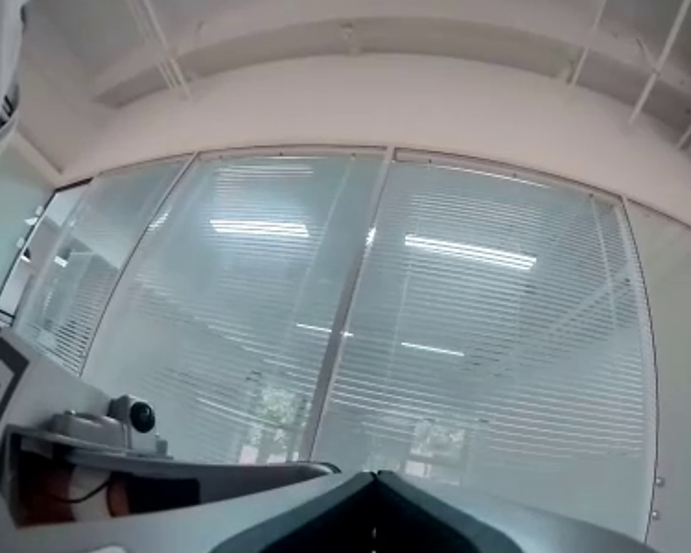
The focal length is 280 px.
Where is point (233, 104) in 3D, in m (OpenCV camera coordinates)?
(-0.685, -1.064, 1.593)

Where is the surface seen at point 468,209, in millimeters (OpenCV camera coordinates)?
(427, -249, 934)

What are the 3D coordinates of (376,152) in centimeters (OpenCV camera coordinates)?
(12.1, -51.6, 113.6)

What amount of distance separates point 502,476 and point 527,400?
0.700 ft

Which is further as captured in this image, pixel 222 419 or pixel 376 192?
pixel 376 192

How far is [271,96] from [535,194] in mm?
1474

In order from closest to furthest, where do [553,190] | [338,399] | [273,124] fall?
[338,399], [553,190], [273,124]

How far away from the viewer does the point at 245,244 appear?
3.213 feet

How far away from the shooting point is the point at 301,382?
2.286 ft

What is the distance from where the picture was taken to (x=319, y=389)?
67.8 centimetres

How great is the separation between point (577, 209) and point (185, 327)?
148.9cm

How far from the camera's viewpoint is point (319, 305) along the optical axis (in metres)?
0.808

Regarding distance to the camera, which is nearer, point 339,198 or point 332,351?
point 332,351

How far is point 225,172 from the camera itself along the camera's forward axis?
1.228 m

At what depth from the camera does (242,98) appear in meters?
1.608

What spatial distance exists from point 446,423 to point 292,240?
2.422 feet

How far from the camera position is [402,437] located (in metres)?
0.591

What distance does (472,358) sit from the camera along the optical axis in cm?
67.2

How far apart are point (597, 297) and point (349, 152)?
42.59 inches

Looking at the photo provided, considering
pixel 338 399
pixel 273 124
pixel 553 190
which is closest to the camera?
pixel 338 399

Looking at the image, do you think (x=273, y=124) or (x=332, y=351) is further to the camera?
(x=273, y=124)

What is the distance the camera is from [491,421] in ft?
1.906

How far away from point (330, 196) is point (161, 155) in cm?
115.7
